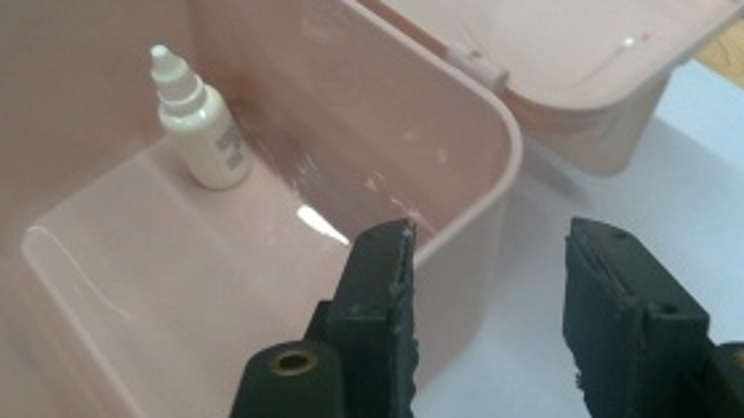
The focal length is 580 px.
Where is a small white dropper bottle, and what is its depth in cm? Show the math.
Location: (201, 121)
Opposite edges: (165, 131), (221, 101)
Size in pixels = sqrt((221 - 165)**2 + (131 - 101)**2) = 64 px
True size ~ 2.9 cm
Depth = focal length * true size / size in pixels = 580 * 2.9 / 64 = 26.3 cm
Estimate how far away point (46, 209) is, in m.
0.298
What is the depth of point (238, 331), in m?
0.268
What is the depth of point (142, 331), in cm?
26.8
